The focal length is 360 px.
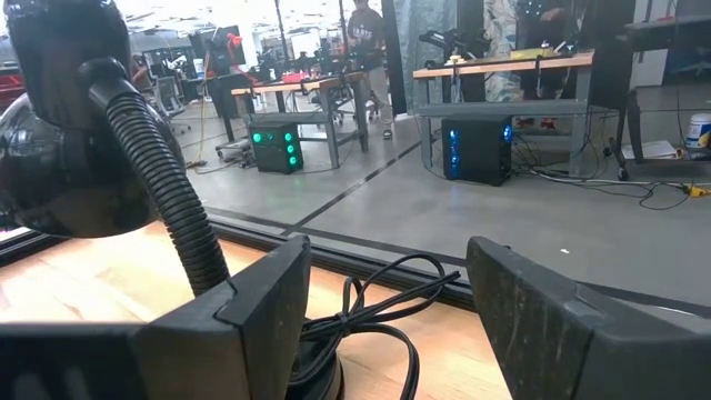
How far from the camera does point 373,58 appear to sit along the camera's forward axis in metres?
3.488

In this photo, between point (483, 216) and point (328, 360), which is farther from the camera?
point (483, 216)

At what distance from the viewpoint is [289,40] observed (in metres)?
3.188

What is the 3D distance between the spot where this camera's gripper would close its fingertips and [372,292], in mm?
283

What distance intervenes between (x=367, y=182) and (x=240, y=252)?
2.293 m

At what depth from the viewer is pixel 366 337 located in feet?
1.070

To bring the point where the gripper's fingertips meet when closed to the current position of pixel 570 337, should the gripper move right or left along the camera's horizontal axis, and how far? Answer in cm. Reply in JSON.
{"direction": "right", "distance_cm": 2.7}

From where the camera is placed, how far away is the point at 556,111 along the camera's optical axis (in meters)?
2.114

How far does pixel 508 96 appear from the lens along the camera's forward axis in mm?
2588

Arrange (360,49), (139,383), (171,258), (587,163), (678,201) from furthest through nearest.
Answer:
(360,49), (587,163), (678,201), (171,258), (139,383)

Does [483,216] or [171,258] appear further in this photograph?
[483,216]

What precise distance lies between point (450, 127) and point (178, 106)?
278.7cm

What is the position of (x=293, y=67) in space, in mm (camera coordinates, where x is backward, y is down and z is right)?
(-3131, -1171, -541)

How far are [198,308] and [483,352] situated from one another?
11.24 inches

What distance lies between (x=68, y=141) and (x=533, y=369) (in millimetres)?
270

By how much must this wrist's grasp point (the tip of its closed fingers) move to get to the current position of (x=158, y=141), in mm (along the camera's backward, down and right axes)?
(-82, -50, -116)

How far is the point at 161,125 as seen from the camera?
0.215 m

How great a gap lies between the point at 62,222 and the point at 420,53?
363.0cm

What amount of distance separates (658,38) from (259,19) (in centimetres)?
299.1

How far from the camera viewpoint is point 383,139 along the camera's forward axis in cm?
392.2

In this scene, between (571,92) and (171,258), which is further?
(571,92)

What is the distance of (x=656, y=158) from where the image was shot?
2225 mm

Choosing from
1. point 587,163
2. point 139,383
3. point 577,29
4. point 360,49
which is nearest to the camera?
point 139,383

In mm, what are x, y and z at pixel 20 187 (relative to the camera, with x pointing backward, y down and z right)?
(-228, -9, -215)

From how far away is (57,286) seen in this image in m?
0.478

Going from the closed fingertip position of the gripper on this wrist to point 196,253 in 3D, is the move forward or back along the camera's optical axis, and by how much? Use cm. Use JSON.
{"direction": "forward", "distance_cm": 7.0}

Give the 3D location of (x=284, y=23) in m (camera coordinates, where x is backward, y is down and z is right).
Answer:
(-3.151, -1.563, -0.625)
